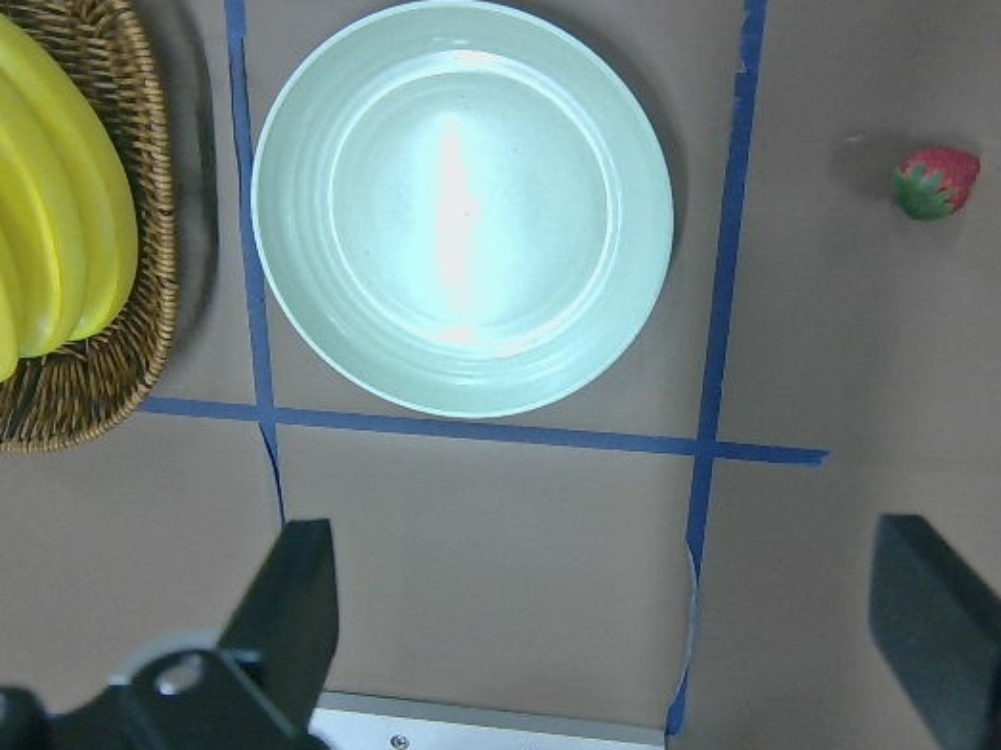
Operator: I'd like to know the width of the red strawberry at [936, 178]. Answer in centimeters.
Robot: About 3.1 centimeters
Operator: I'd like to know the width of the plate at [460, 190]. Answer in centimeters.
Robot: About 19.7 centimeters
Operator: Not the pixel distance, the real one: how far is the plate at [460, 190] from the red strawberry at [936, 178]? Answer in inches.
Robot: About 8.4 inches
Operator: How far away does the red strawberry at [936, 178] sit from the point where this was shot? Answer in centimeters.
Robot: About 38.1 centimeters
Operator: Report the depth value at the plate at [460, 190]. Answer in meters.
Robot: About 0.427 meters
